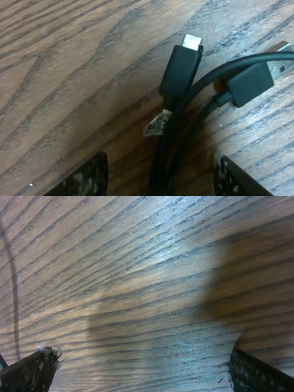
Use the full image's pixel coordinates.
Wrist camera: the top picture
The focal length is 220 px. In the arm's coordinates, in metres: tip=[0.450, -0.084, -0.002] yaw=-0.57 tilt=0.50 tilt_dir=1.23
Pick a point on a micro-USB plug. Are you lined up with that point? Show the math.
Micro-USB plug: pixel (180, 71)
Where the gripper would land: (162, 163)
Error right in the picture ≈ 0.008 m
Error up in the picture ≈ 0.041 m
Picture right, in the arm's axes = (cos(yaw), sin(yaw)) = (cos(-0.57), sin(-0.57)) = (0.842, -0.540)
Picture up, in the arm's axes = (-sin(yaw), cos(yaw)) = (0.540, 0.842)
Move = error right · picture right + error up · picture up = 0.008 · (0.842, -0.540) + 0.041 · (0.540, 0.842) = (0.029, 0.030) m
Goal = tip + move = (0.450, -0.084) + (0.029, 0.030) = (0.479, -0.054) m
Length of the move = √(0.029² + 0.030²) = 0.042 m
Lined up (within 0.02 m)? 0.042 ≥ 0.02, so no
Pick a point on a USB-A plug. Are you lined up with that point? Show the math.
USB-A plug: pixel (253, 81)
Where the gripper would land: (162, 163)
Error right in the picture ≈ 0.038 m
Error up in the picture ≈ 0.036 m
Picture right, in the arm's axes = (cos(yaw), sin(yaw)) = (cos(-0.57), sin(-0.57)) = (0.842, -0.540)
Picture up, in the arm's axes = (-sin(yaw), cos(yaw)) = (0.540, 0.842)
Move = error right · picture right + error up · picture up = 0.038 · (0.842, -0.540) + 0.036 · (0.540, 0.842) = (0.051, 0.010) m
Goal = tip + move = (0.450, -0.084) + (0.051, 0.010) = (0.501, -0.074) m
Length of the move = √(0.051² + 0.010²) = 0.052 m
Lined up (within 0.02 m)? 0.052 ≥ 0.02, so no
